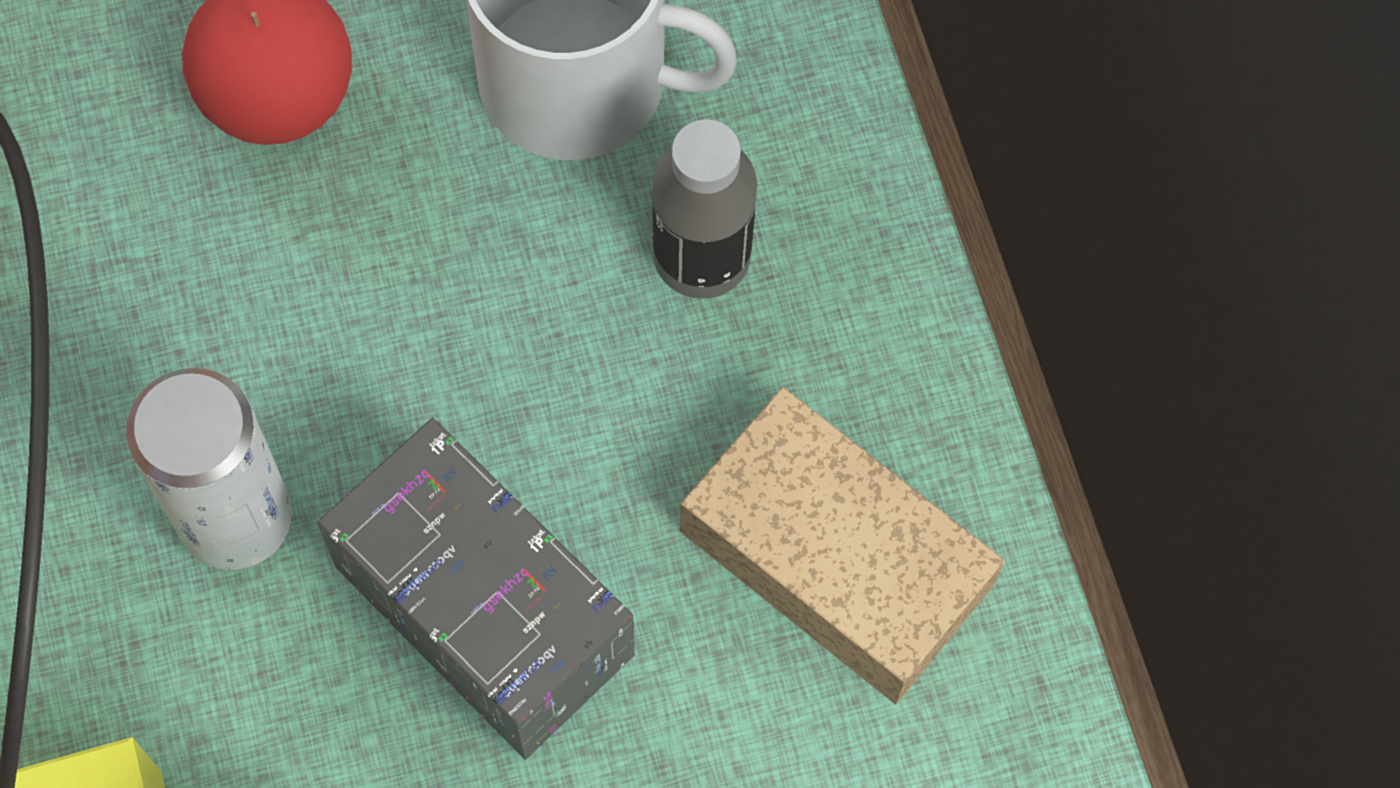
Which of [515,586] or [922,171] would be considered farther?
[922,171]

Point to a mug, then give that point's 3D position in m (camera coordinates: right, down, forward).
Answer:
[588, 83], at (-0.051, -0.142, 1.233)

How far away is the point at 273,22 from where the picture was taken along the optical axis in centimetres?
125.0

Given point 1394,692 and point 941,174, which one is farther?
point 941,174

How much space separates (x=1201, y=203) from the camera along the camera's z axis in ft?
5.133

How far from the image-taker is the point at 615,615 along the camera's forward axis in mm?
1157

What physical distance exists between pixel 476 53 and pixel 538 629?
0.285 meters

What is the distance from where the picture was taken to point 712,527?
1200mm

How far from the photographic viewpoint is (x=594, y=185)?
130.5cm

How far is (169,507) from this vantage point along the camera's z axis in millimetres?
1154

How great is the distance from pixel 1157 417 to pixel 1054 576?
55.5 centimetres

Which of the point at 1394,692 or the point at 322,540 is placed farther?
the point at 1394,692

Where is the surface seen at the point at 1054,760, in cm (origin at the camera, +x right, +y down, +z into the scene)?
(16.0, 16.5, 121.4)

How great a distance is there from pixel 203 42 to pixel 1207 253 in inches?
24.66

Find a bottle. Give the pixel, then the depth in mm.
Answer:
(703,211), 1200 mm

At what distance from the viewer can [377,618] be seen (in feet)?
4.039

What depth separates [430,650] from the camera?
1187mm

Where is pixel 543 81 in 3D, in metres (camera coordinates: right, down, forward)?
(-0.072, -0.143, 1.230)

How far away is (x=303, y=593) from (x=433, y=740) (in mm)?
92
